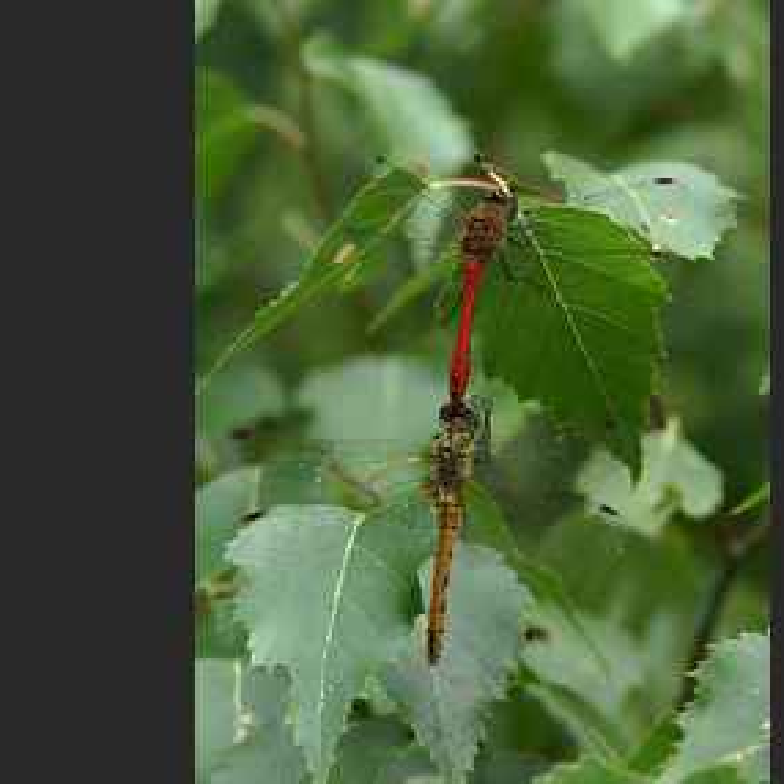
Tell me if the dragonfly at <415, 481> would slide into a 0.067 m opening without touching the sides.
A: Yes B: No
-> A: Yes
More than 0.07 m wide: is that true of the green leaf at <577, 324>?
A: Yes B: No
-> B: No
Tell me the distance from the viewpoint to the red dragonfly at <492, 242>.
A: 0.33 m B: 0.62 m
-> A: 0.33 m
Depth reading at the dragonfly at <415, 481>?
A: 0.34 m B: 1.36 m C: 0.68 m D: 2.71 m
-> A: 0.34 m
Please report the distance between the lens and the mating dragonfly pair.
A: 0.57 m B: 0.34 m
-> B: 0.34 m
